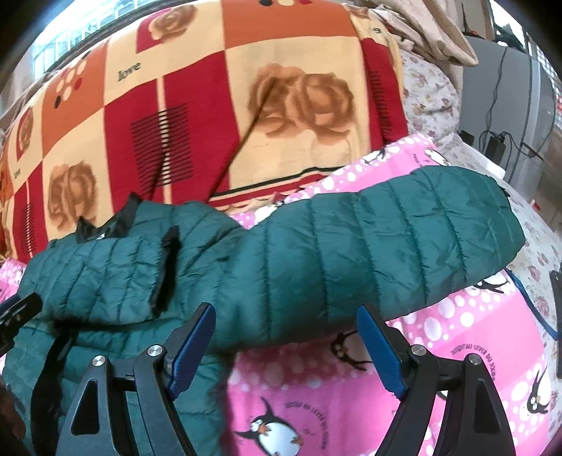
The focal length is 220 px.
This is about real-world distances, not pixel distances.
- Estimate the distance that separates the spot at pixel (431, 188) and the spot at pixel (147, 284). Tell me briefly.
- ~34 cm
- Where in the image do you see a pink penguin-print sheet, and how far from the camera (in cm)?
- (316, 403), 15 cm
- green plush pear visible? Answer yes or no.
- No
